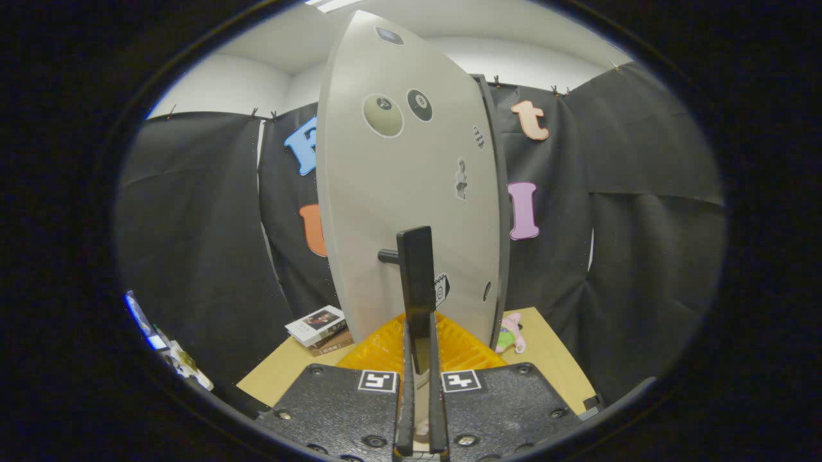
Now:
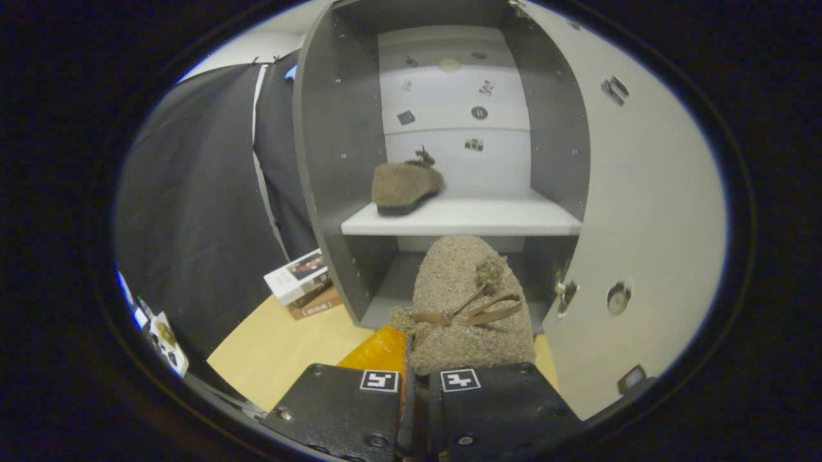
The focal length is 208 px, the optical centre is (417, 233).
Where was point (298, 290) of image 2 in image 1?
[317, 336]
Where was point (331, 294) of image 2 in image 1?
[340, 338]
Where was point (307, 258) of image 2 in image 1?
[318, 313]
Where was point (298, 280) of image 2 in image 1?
[315, 329]
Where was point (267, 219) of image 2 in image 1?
[273, 276]
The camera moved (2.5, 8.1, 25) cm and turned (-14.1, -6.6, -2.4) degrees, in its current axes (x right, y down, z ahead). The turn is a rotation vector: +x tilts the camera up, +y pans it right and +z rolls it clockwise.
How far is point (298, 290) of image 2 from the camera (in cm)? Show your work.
Same point in image 1: (317, 336)
Lens distortion: too large to triangulate
Depth by eye: about 49.9 cm
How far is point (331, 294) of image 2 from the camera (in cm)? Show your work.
Same point in image 1: (340, 338)
Lens distortion: too large to triangulate
Depth by eye: about 57.2 cm
